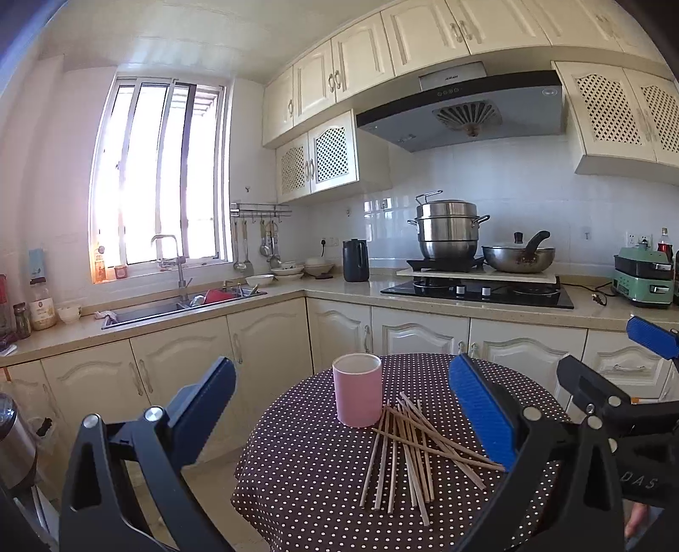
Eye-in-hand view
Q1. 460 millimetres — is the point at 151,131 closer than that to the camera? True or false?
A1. False

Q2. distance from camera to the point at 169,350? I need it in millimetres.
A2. 801 millimetres

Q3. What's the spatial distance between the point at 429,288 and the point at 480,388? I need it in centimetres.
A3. 102.9 centimetres

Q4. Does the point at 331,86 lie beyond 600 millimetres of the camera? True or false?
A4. True

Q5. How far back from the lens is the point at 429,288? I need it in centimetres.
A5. 106.6 centimetres

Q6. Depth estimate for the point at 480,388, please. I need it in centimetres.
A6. 8.7 centimetres

